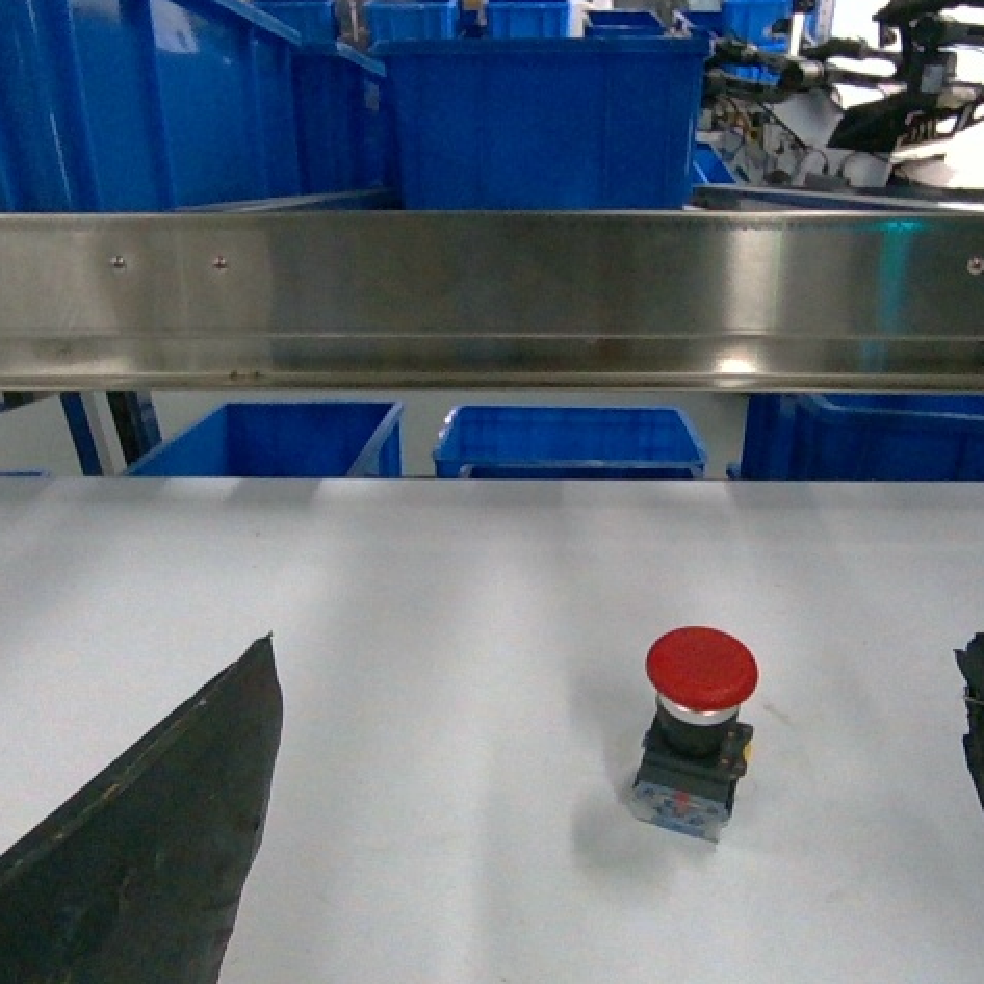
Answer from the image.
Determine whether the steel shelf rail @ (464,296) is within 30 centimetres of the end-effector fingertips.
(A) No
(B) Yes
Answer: (A)
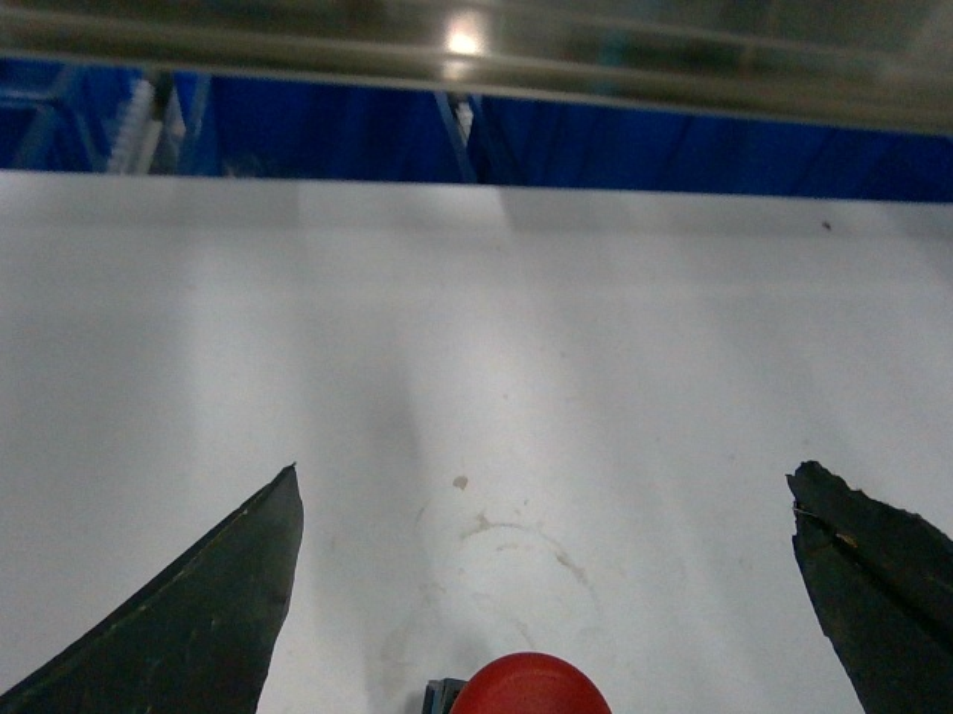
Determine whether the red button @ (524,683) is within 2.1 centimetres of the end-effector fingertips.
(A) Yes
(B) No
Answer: (B)
